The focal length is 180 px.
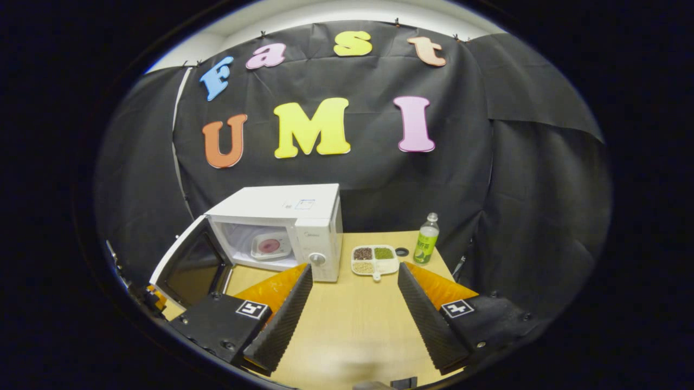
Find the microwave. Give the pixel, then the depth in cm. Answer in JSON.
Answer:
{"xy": [303, 216], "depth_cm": 40.3}

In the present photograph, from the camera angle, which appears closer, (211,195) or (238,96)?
(238,96)

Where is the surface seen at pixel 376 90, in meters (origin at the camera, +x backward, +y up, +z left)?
(-0.651, 0.571, -0.127)

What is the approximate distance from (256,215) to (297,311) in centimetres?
38.6

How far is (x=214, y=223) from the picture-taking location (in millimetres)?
425

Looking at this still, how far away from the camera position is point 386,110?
2.244ft

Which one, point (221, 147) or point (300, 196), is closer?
point (300, 196)

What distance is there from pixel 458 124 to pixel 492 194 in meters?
0.444

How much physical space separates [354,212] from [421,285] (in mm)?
763

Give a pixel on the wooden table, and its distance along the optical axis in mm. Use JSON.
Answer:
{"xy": [347, 320], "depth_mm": 335}

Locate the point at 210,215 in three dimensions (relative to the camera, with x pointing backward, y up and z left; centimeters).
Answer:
(-41.2, -5.7, 43.3)

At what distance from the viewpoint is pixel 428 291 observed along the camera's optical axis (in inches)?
3.48

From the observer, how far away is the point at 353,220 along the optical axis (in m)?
0.879

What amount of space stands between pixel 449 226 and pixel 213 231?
1094 millimetres

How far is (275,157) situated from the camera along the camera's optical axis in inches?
29.20

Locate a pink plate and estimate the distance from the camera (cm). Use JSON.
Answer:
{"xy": [269, 246], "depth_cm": 57.4}

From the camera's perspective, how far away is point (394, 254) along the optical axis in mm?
582

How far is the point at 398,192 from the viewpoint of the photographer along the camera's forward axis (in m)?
0.806

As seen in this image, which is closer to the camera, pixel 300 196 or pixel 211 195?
pixel 300 196

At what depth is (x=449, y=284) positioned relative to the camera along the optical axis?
9.1cm
